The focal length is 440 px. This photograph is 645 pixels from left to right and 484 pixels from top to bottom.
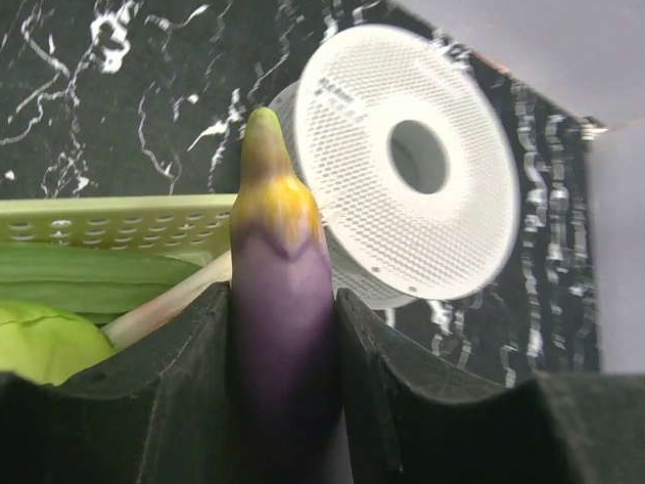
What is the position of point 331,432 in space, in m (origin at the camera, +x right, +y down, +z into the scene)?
(0.002, 0.053, 0.124)

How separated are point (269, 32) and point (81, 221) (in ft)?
0.792

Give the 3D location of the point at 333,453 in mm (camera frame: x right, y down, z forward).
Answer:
(3, 59, 124)

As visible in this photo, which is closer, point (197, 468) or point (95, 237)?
point (197, 468)

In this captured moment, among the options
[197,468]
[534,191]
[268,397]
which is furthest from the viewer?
[534,191]

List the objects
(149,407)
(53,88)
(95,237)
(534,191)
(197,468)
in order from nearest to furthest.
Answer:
(149,407), (197,468), (95,237), (53,88), (534,191)

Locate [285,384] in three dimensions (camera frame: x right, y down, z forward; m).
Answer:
(-0.010, 0.039, 0.120)

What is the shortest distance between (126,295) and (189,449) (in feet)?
0.467

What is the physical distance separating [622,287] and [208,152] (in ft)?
1.688

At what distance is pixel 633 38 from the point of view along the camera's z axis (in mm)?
479

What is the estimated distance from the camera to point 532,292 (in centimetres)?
45.2

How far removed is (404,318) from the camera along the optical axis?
1.175 ft

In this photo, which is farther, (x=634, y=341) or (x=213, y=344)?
(x=634, y=341)

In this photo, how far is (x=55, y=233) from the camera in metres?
0.186

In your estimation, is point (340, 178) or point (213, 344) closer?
point (213, 344)

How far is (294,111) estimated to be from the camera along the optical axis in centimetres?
26.2

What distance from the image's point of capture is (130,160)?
0.885ft

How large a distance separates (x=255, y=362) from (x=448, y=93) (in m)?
0.290

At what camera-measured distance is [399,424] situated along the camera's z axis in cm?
6.1

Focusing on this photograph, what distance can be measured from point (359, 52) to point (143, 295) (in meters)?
0.212

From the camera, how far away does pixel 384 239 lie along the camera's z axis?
10.88 inches

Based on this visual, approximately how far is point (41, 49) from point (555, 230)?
500mm

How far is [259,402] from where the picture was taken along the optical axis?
4.74 inches
